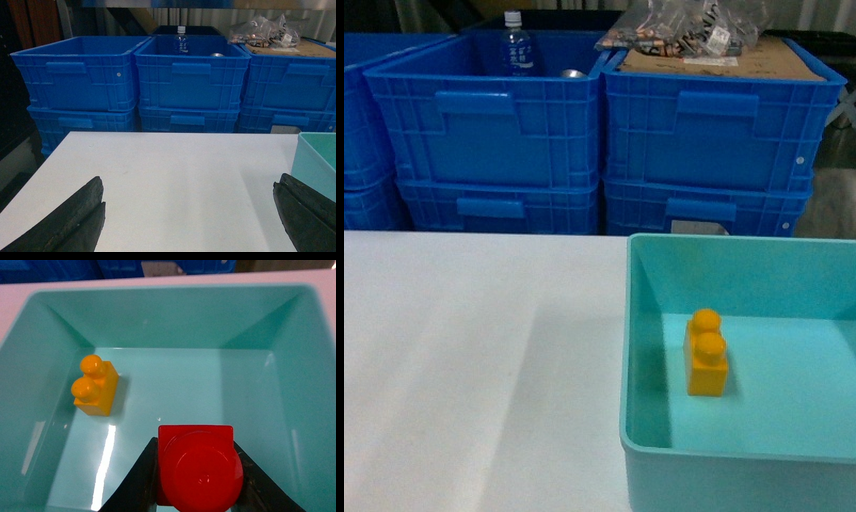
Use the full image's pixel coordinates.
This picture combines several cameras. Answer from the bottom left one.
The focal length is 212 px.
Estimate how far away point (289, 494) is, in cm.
21.2
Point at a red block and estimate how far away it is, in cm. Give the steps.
Location: (196, 462)
Edges: (158, 468), (242, 468)
Size in pixels = 242 - 158 = 84 px
True size ~ 2.9 cm
Depth = focal length * true size / size in pixels = 212 * 2.9 / 84 = 7.3 cm
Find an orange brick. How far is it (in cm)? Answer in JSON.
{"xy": [95, 386], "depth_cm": 23.7}
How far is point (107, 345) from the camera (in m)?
0.315
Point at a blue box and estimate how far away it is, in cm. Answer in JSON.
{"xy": [47, 328], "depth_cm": 26.4}
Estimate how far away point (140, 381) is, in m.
0.288
